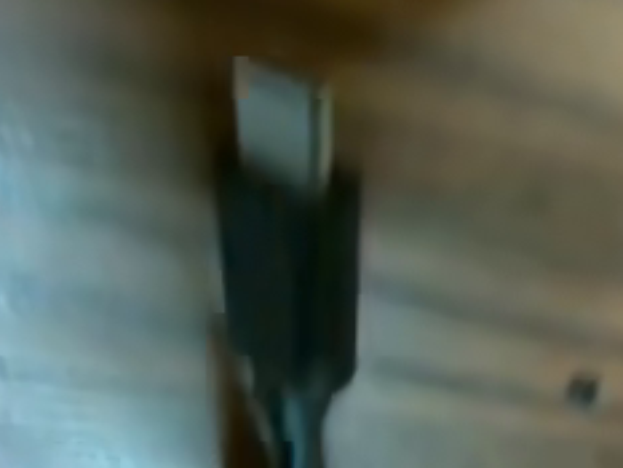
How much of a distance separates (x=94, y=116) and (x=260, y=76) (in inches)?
0.49

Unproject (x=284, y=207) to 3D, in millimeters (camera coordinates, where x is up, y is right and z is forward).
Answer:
(2, -2, 71)

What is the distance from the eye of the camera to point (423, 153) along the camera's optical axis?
6.9 cm

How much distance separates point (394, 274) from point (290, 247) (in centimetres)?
1.0

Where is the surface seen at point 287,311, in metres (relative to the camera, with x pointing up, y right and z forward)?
(-0.007, -0.002, 0.077)

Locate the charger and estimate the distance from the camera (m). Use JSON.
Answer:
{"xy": [287, 279], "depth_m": 0.074}

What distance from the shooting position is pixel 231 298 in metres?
0.077

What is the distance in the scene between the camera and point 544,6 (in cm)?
6.2

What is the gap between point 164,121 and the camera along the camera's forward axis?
6.7 centimetres

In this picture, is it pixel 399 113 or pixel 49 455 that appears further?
pixel 49 455

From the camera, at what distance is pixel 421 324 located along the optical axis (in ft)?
0.263

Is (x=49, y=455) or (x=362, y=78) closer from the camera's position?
(x=362, y=78)

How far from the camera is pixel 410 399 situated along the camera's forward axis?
8.6cm

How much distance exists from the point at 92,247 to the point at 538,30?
0.039 m

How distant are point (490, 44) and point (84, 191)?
0.109ft

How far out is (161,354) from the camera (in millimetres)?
81

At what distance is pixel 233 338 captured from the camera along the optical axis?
0.080 meters
